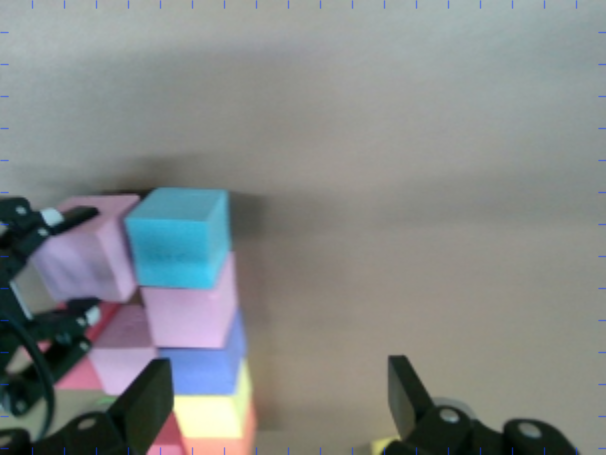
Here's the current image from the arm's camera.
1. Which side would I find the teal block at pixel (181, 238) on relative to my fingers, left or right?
left
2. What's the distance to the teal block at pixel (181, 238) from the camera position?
10 inches
